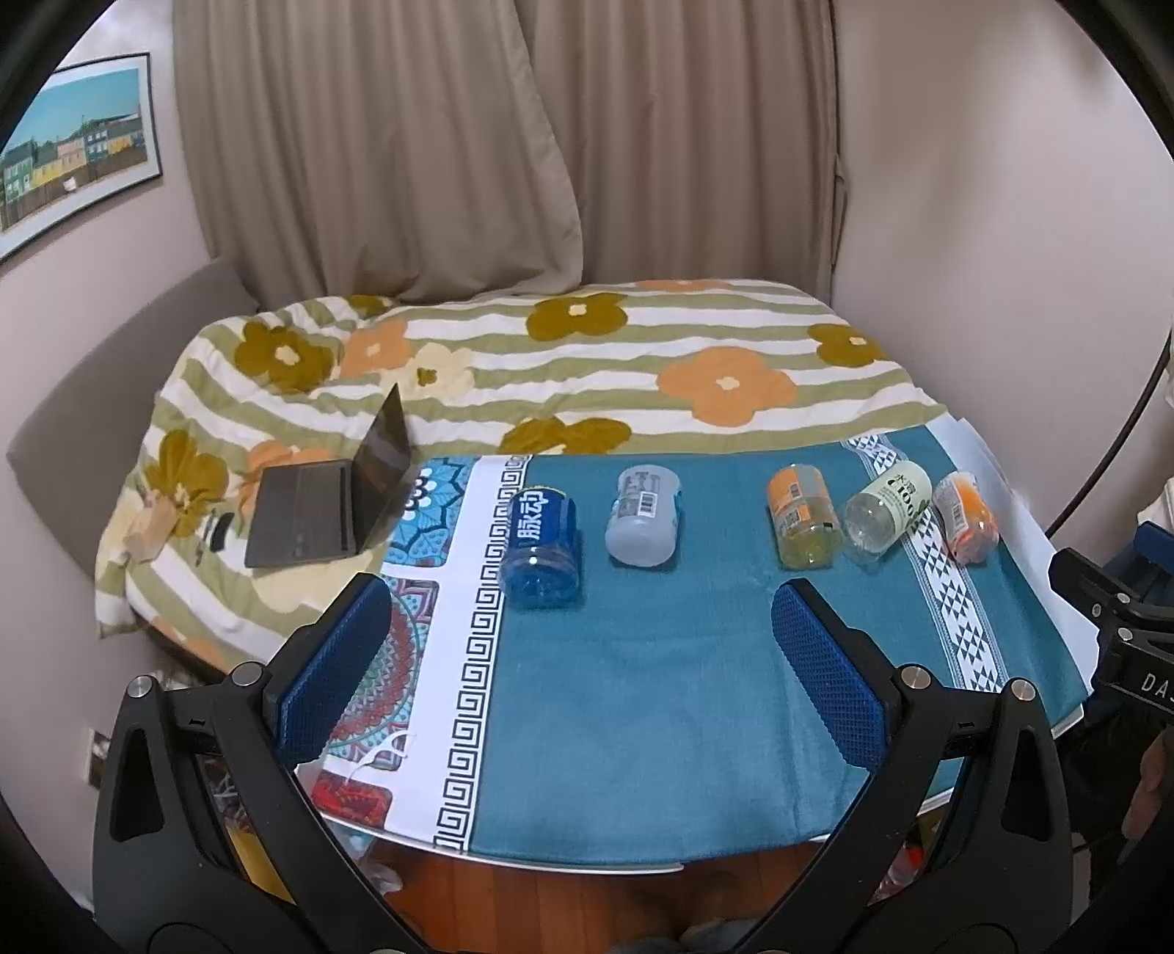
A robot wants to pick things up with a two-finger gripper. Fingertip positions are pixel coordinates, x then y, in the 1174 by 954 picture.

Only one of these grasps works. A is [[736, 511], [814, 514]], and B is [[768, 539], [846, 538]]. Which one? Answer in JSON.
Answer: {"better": "B", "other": "finger_hits_object"}

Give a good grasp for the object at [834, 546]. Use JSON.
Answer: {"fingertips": [[753, 515], [843, 522]]}

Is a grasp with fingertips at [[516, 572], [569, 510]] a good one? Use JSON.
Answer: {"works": false, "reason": "too_narrow"}

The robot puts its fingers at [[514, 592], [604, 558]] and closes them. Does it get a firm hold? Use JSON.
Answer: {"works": false, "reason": "slips"}

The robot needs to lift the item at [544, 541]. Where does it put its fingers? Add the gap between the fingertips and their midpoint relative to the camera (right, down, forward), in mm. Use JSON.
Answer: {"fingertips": [[499, 548], [588, 545]], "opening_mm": 77, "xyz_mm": [-35, 83, 378]}

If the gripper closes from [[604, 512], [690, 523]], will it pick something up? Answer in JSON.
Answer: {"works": true}

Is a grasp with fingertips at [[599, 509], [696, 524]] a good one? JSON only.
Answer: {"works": true}

